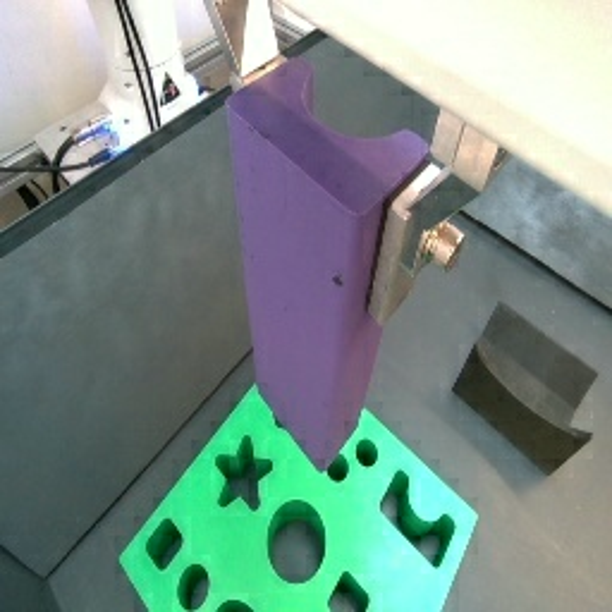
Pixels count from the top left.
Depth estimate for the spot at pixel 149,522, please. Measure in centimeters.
about 33.8 cm
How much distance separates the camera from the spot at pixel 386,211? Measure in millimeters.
about 115 mm
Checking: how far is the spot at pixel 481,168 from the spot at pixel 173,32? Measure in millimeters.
about 552 mm
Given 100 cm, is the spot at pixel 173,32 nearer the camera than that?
yes
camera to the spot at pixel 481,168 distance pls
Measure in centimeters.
about 9.3 cm
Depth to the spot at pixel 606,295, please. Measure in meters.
about 0.503 m
